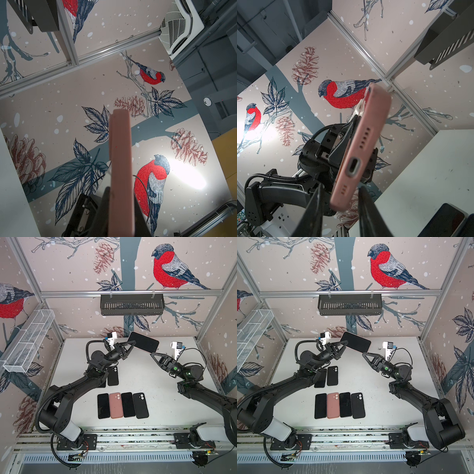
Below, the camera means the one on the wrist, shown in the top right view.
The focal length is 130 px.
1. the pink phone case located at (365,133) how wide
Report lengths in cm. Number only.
1.2
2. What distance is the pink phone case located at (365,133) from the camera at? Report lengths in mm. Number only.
65
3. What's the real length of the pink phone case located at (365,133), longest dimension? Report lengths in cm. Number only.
6.7
